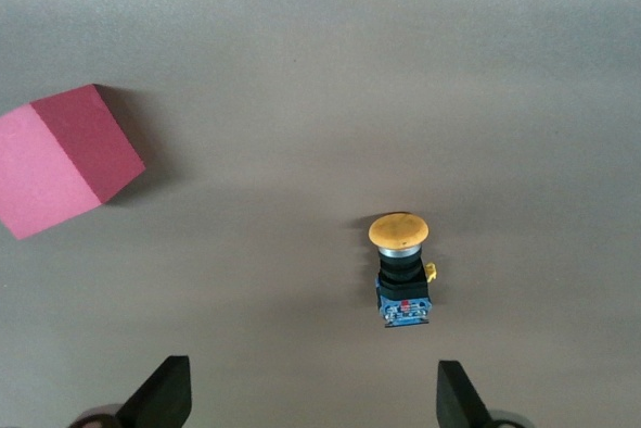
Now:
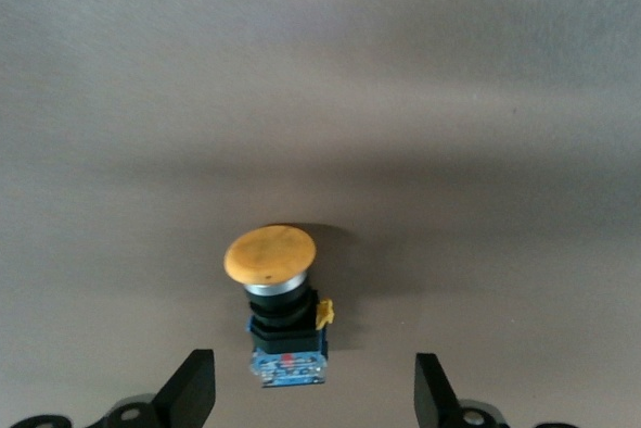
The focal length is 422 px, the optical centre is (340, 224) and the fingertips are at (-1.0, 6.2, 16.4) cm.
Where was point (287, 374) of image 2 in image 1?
[404, 316]
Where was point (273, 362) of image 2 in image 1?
[395, 307]
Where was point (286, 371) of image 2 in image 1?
[403, 313]
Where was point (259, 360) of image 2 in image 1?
[386, 305]
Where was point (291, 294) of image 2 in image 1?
[410, 258]
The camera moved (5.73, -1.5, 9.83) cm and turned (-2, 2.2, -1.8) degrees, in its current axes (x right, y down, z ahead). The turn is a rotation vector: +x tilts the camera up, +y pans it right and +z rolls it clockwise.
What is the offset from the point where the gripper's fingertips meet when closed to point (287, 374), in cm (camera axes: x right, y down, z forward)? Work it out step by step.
Match in image 1: (404, 316)
Lens distortion: small
With the camera's turn undone = (404, 316) rotated by (2, -2.2, 1.8) degrees = (384, 302)
Parallax in x = 384 - 287 = 97 px
Pixels from centre = 384 - 340 = 44 px
Depth = (focal length · move right - pixels from centre · move ahead) / parallax = (422 · 5.73 - 44 · 9.83) / 97 = (2418.06 - 432.52) / 97 = 1985.54 / 97 = 20.5 cm
Right of the camera = (x - centre x) · depth / focal length = (287 - 340) · 20.5 / 422 = -2.6 cm
Down from the camera = (y - centre y) · depth / focal length = (374 - 224) · 20.5 / 422 = 7.3 cm
Offset = (right, down, depth) - fingertips = (-2.6, 7.3, 20.5) - (-1.0, 6.2, 16.4) = (-1.6, 1.1, 4.1) cm
Between the fingers? no
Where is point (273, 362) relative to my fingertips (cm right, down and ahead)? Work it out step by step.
Match in image 1: (395, 307)
Lens distortion: small
With the camera's turn undone = (395, 307) rotated by (2, -2.2, 1.8) degrees = (376, 293)
Parallax in x = 376 - 273 = 103 px
Pixels from centre = 376 - 340 = 36 px
Depth = (focal length · move right - pixels from centre · move ahead) / parallax = (422 · 5.73 - 36 · 9.83) / 103 = (2418.06 - 353.88) / 103 = 2064.18 / 103 = 20.0 cm
Right of the camera = (x - centre x) · depth / focal length = (273 - 340) · 20.0 / 422 = -3.2 cm
Down from the camera = (y - centre y) · depth / focal length = (362 - 224) · 20.0 / 422 = 6.5 cm
Offset = (right, down, depth) - fingertips = (-3.2, 6.5, 20.0) - (-1.0, 6.2, 16.4) = (-2.2, 0.3, 3.6) cm
Between the fingers? no
